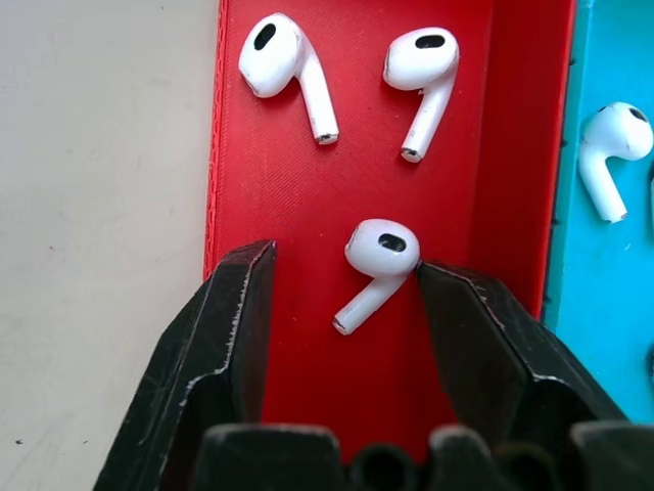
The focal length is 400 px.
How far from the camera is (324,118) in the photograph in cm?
10.6

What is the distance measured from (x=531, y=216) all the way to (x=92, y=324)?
115mm

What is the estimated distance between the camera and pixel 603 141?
10.5cm

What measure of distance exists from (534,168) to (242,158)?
0.232 feet

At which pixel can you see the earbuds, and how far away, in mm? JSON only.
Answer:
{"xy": [379, 255], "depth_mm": 97}

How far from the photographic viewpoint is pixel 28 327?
0.107m

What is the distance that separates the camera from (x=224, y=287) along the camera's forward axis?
0.234 feet

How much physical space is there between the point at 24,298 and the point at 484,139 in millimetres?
131

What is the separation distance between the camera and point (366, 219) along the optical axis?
0.354 feet

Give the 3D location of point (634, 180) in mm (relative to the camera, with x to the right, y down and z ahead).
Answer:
(91, -19, 116)

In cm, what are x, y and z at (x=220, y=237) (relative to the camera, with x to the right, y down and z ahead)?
(-2.7, -0.2, 10.9)

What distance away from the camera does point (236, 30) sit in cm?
10.3

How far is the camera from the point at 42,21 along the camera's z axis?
0.108 meters

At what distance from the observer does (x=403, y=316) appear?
10.8 cm
